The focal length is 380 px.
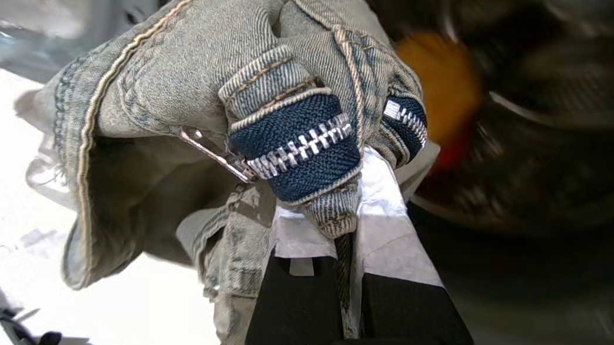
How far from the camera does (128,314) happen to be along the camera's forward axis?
0.701 m

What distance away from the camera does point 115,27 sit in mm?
424

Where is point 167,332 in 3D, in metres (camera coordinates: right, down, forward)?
(-0.255, 0.295, 0.696)

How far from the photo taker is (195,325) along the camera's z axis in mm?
708

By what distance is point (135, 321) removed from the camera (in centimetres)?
69.7

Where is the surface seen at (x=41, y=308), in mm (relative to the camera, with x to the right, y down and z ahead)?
(-482, 247, 685)

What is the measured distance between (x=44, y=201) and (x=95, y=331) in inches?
11.67

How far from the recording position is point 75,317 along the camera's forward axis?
2.251ft

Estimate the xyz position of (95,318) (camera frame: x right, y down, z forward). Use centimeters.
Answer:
(-38.5, 26.7, 69.0)

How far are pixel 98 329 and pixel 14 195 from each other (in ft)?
1.126

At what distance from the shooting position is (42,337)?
25.68 inches

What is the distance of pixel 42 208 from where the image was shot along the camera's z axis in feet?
2.537

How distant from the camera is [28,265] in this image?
2.350 ft

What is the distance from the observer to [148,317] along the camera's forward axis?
704 mm
